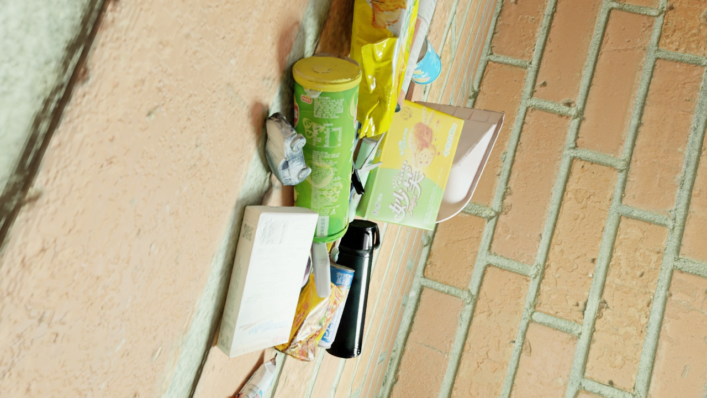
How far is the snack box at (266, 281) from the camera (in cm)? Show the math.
Edge pixels: (283, 206), (251, 352)
True size across the view ≈ 15.9 cm
Apparent size = sqrt((283 - 251)^2 + (352 - 206)^2) = 149 px
Focal length ≈ 510 px
Distance from the camera = focal length * true size / apparent size = 510 * 15.9 / 149 = 54.4 cm
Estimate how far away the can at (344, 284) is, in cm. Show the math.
Edge pixels: (342, 265), (328, 348)
True size across the view ≈ 14.0 cm
Apparent size = sqrt((342 - 328)^2 + (348 - 265)^2) = 84 px
Distance from the camera = focal length * true size / apparent size = 510 * 14.0 / 84 = 85.0 cm
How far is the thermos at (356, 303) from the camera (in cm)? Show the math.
Edge pixels: (364, 219), (339, 357)
True size across the view ≈ 25.3 cm
Apparent size = sqrt((364 - 339)^2 + (357 - 219)^2) = 140 px
Distance from the camera = focal length * true size / apparent size = 510 * 25.3 / 140 = 92.2 cm
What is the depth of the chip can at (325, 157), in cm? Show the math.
Edge pixels: (325, 54), (325, 243)
True size across the view ≈ 21.6 cm
Apparent size = 243 - 54 = 189 px
Distance from the camera = focal length * true size / apparent size = 510 * 21.6 / 189 = 58.3 cm
